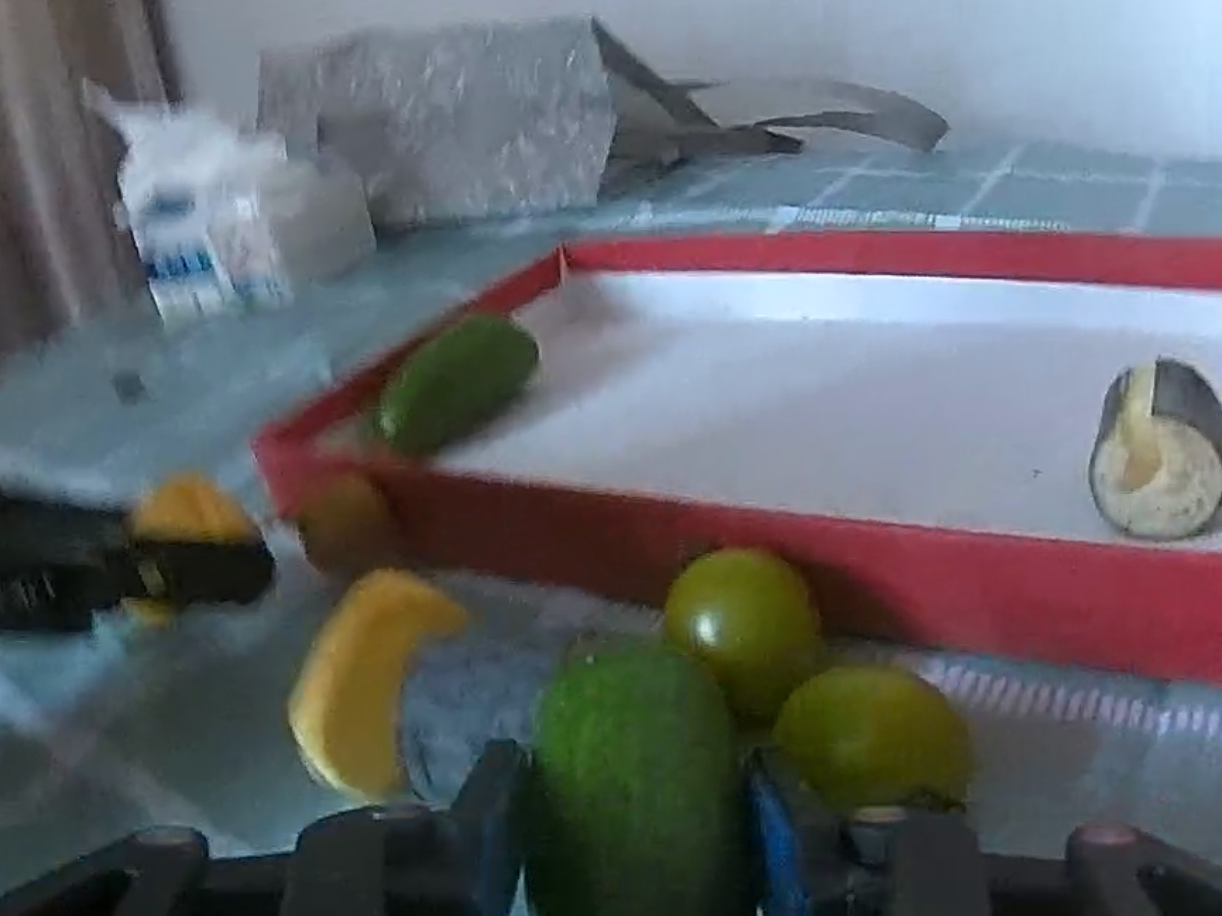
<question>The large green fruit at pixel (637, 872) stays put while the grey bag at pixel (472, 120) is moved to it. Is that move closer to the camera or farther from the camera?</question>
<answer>closer</answer>
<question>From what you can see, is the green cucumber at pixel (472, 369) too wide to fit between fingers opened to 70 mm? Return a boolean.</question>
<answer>false</answer>
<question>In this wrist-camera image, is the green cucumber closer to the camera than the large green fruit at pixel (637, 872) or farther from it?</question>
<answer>farther</answer>
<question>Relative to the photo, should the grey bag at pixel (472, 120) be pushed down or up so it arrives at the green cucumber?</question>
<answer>down</answer>
